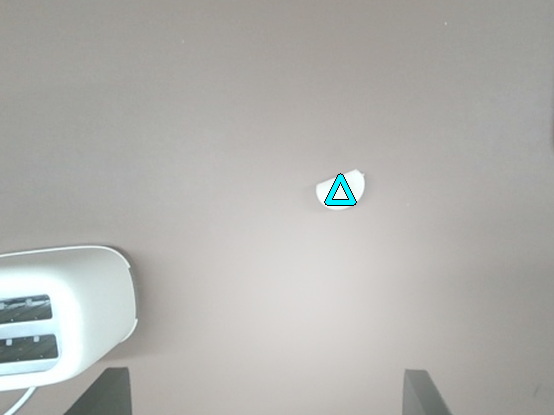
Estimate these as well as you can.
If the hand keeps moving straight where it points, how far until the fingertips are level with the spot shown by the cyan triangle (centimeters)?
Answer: ~44 centimetres
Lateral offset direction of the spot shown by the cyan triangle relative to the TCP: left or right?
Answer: right
